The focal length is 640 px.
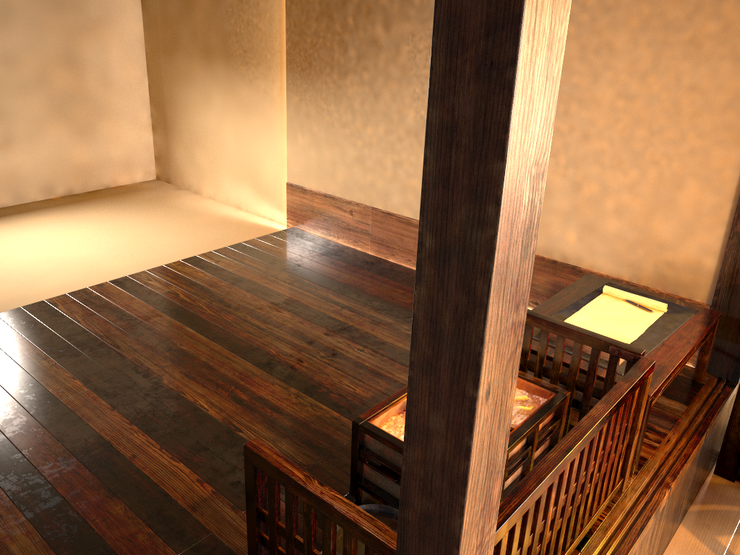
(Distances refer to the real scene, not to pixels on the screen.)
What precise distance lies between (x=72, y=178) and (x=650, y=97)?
14.2 feet

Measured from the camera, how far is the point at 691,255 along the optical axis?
286 cm

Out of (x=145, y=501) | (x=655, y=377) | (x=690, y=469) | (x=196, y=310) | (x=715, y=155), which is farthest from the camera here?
(x=196, y=310)

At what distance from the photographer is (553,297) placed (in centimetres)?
282

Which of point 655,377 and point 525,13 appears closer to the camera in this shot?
point 525,13

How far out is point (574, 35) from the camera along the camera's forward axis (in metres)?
2.96

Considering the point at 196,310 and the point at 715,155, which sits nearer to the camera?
the point at 715,155

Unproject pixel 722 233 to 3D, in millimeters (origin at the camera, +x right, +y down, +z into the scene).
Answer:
(1515, -108, 2755)

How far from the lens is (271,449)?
1538 mm

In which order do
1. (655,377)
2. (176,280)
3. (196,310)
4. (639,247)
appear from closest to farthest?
1. (655,377)
2. (639,247)
3. (196,310)
4. (176,280)

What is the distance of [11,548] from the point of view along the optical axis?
73.0 inches

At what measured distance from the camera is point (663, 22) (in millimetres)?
2697

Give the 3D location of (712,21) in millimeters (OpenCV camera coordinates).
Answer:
(1378, -957, 2580)

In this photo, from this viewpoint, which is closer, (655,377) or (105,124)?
(655,377)

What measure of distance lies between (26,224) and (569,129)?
145 inches

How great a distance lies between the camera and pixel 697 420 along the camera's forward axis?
257cm

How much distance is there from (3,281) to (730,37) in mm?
3830

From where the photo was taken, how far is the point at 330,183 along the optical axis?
426 cm

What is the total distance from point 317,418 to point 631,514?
1151 mm

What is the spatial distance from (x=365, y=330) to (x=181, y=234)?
6.31 ft

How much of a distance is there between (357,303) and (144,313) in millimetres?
1098

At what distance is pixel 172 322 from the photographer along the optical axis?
3.18m

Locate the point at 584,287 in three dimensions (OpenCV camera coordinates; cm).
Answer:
(99, 13, 294)
